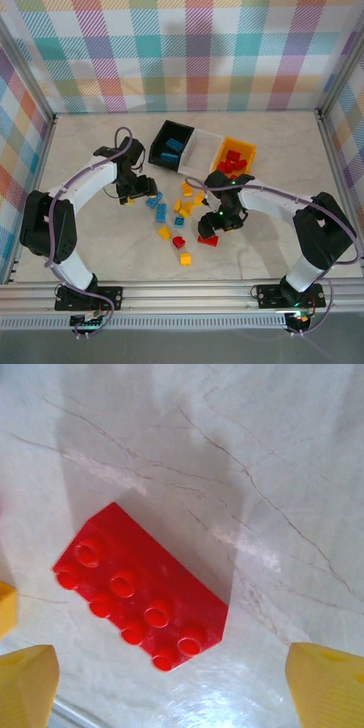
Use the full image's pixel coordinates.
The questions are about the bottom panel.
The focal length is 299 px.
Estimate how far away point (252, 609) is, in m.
0.118
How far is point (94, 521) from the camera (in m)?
0.103
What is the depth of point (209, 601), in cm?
11.5
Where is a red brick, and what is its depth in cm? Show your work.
Position in the image: (139, 599)
Endpoints: (77, 534), (204, 650)
Size in the image = √((204 - 77)² + (650 - 534)²) = 172 px
Real size ≈ 6.1 cm
Distance = focal length × real size / size in the image = 299 × 6.1 / 172 = 10.6 cm
